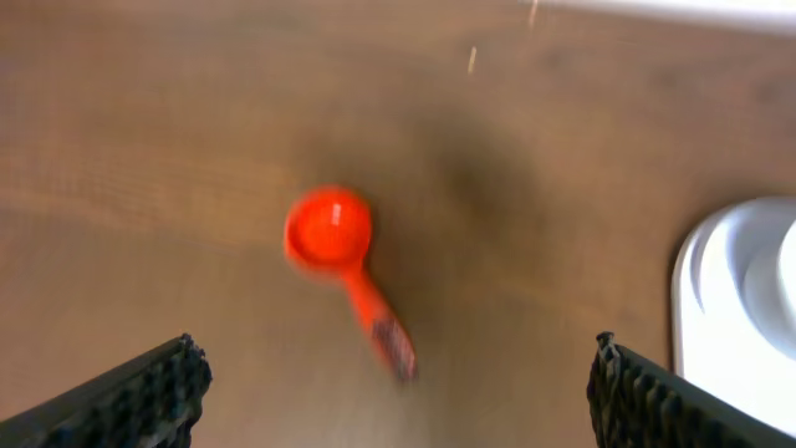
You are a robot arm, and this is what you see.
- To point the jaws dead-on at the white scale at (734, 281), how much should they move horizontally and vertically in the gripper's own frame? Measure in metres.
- Move 0.231 m right and 0.086 m down.
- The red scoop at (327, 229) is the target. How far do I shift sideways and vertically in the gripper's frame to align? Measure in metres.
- It's 0.058 m left and 0.073 m down in the gripper's frame.
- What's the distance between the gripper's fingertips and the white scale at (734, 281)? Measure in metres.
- 0.294 m in a straight line.
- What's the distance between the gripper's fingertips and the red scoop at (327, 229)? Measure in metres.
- 0.234 m in a straight line.
